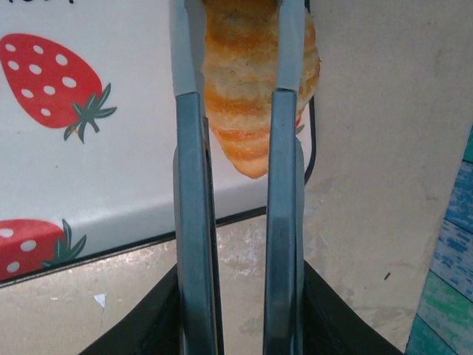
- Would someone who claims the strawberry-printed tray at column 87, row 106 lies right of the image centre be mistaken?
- yes
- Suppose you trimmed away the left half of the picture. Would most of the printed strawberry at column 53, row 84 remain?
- no
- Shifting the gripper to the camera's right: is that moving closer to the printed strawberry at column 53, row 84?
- no
